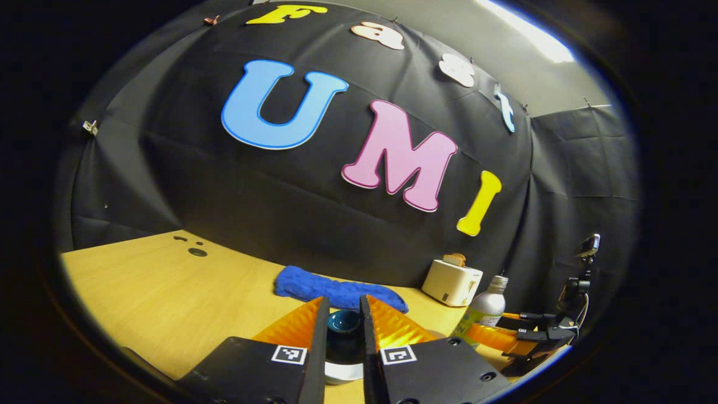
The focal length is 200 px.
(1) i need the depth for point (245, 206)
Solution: 51.1 centimeters
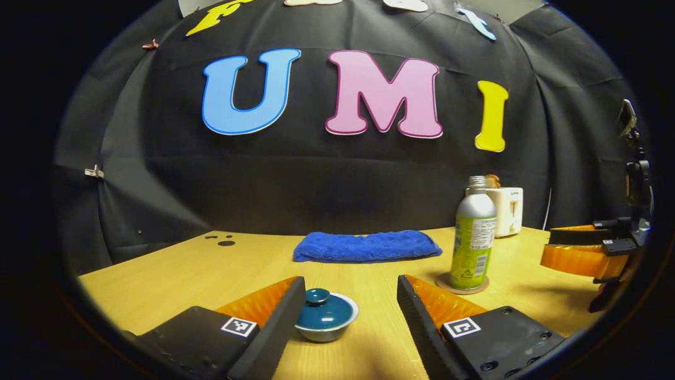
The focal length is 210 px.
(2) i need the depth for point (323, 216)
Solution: 62.0 centimeters
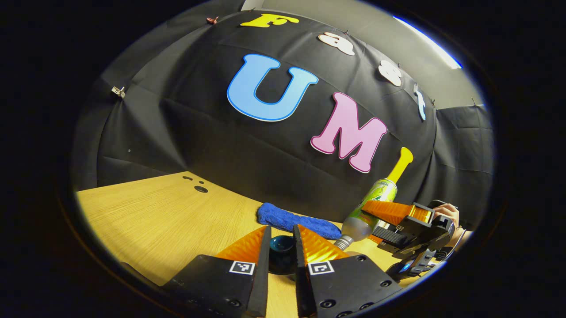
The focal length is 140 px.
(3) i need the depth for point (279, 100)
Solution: 53.6 centimeters
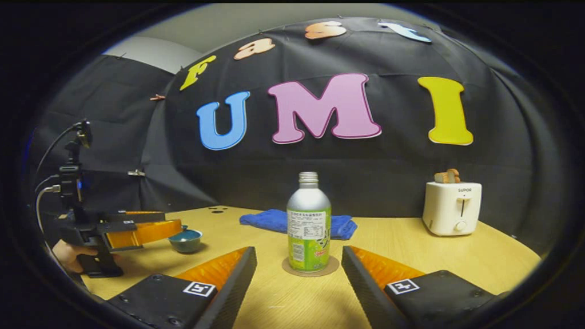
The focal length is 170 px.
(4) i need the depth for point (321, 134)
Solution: 56.9 centimeters
